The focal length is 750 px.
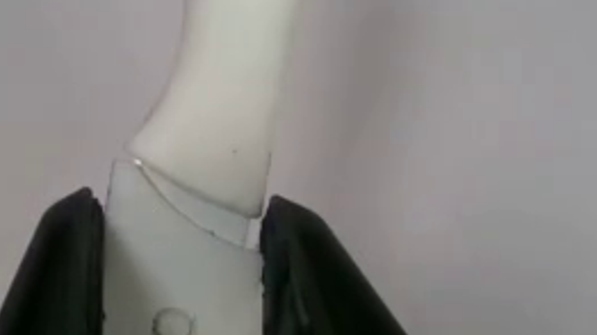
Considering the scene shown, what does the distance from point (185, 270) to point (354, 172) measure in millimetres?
110

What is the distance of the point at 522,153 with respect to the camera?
0.22 m

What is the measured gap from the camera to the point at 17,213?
20.5 centimetres

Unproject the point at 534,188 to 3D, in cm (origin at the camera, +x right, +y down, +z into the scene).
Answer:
(6.2, 0.6, 22.3)

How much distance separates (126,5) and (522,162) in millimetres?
119

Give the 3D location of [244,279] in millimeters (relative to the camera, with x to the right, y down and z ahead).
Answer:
(-8, 18, 117)

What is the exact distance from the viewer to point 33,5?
0.21m

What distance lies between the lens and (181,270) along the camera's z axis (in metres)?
0.11

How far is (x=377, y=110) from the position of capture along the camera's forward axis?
0.22 metres

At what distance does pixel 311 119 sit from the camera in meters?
0.22

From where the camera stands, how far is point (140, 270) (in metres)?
0.11

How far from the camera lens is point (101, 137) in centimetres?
21.0

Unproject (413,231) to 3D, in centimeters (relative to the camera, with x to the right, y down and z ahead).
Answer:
(3.1, 1.8, 21.8)

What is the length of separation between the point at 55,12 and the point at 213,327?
132 millimetres

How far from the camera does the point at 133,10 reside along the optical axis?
0.22 metres
